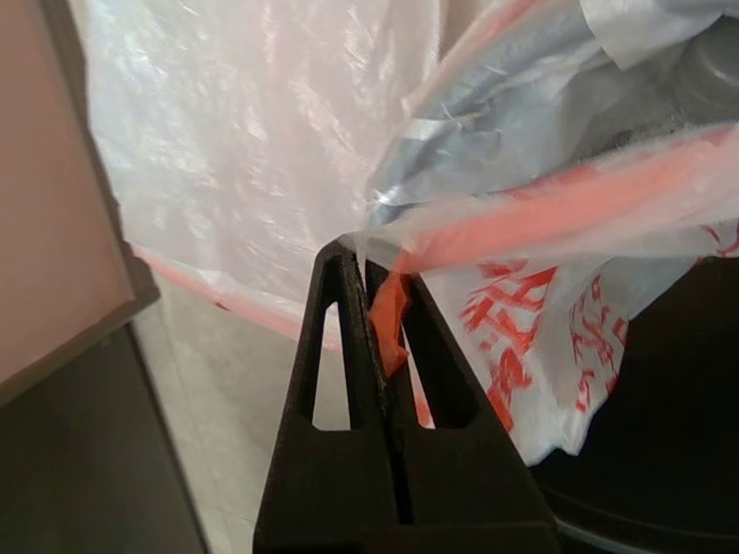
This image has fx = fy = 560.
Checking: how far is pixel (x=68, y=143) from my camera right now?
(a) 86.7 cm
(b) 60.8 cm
b
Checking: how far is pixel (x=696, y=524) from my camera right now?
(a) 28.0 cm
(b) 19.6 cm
a
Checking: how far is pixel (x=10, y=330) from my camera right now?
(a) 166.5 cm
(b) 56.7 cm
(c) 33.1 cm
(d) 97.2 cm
b
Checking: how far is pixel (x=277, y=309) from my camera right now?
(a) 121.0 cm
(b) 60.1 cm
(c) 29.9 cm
b
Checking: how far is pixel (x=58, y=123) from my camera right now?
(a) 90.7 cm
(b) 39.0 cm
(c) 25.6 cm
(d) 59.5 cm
d
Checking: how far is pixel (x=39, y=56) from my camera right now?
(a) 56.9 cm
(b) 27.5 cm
a
